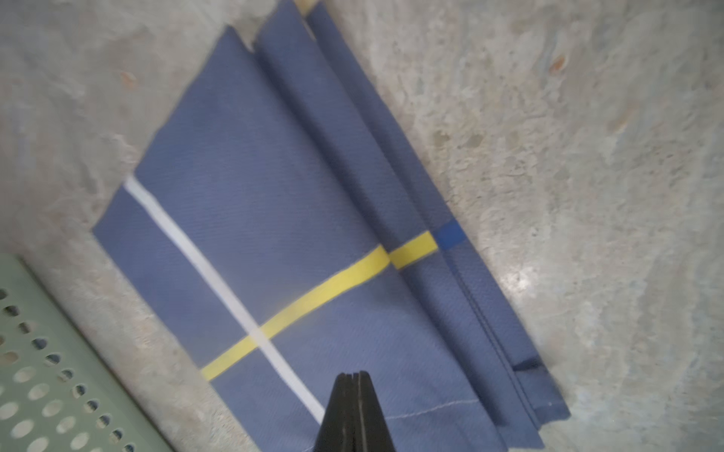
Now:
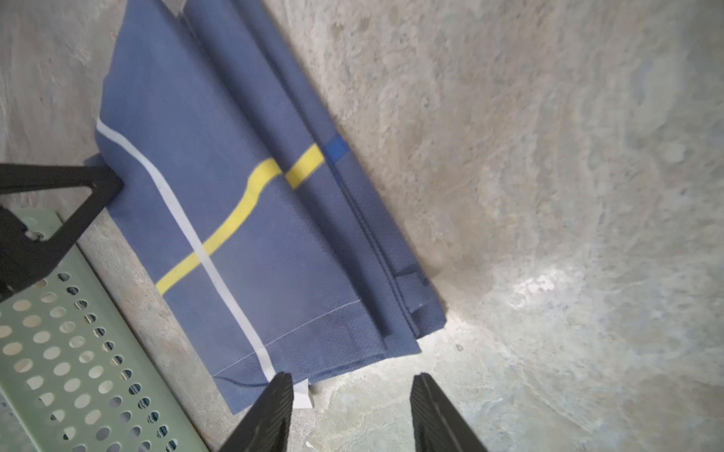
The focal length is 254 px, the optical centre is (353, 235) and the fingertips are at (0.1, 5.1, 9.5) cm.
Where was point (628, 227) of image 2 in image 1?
[716, 373]
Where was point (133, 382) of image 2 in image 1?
[125, 443]
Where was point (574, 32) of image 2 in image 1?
[706, 200]
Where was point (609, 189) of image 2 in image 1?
[706, 340]
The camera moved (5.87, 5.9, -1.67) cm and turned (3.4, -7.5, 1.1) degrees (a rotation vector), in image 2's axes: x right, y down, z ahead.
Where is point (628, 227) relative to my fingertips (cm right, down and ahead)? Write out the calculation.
Match in image 1: (716, 373)
Lens distortion: small
Corrected for the turn = (716, 373) rotated by (-3.4, 7.5, -1.1) degrees = (865, 422)
Shift in x = 865 - 628 = 237 px
Pixels from centre = 865 - 353 = 512 px
Depth = (focal length * move right - pixels from centre * move ahead) / shift = (254 * 5.87 - 512 * (-1.67)) / 237 = (1490.98 - (-855.04)) / 237 = 2346.02 / 237 = 9.9 cm
Right of the camera = (x - centre x) * depth / focal length = (628 - 353) * 9.9 / 254 = 10.7 cm
Down from the camera = (y - centre y) * depth / focal length = (227 - 235) * 9.9 / 254 = -0.3 cm
From the fingertips = (right, down, depth) - fingertips = (10.7, -0.3, 9.9) - (0.1, 5.1, 9.5) = (10.6, -5.4, 0.4) cm
Would the fingertips close on that exact spot? no
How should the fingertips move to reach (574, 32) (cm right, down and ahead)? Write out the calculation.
Match in image 1: (706, 200)
Lens distortion: small
Corrected for the turn = (706, 200) rotated by (-3.4, 7.5, -1.1) degrees = (821, 200)
Shift in x = 821 - 574 = 247 px
Pixels from centre = 821 - 353 = 468 px
Depth = (focal length * move right - pixels from centre * move ahead) / shift = (254 * 5.87 - 468 * (-1.67)) / 247 = (1490.98 - (-781.56)) / 247 = 2272.54 / 247 = 9.2 cm
Right of the camera ≈ 8.0 cm
Down from the camera ≈ -6.9 cm
From the fingertips = (right, down, depth) - fingertips = (8.0, -6.9, 9.2) - (0.1, 5.1, 9.5) = (7.9, -12.0, -0.3) cm
Would the fingertips close on that exact spot? no
